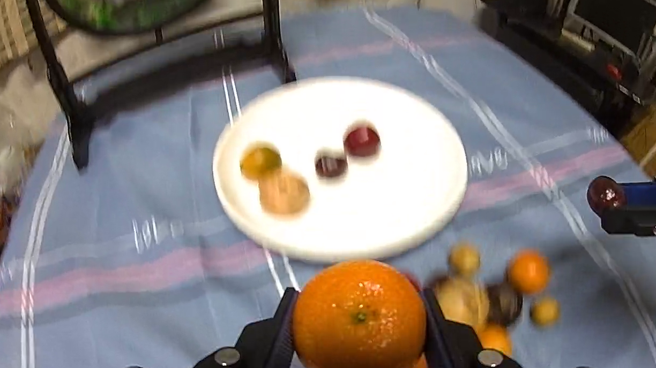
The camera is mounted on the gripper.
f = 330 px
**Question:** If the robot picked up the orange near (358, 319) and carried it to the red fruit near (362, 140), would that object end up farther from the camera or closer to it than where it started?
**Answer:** farther

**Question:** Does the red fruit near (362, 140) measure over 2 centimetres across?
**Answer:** yes

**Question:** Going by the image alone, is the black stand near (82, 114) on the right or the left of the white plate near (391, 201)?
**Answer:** left

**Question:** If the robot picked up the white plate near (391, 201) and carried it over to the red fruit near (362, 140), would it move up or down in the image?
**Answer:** up

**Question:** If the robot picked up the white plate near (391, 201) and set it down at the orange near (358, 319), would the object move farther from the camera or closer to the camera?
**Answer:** closer

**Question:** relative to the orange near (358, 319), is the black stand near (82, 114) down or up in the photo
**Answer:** up

